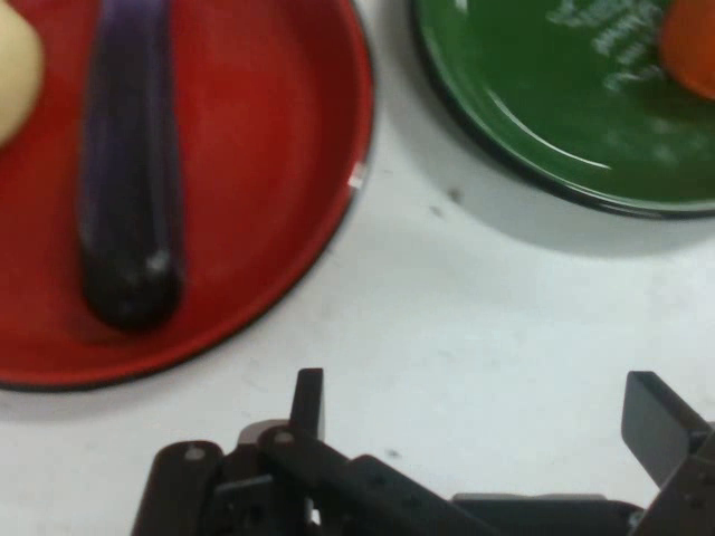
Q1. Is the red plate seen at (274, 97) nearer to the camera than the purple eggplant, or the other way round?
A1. The purple eggplant

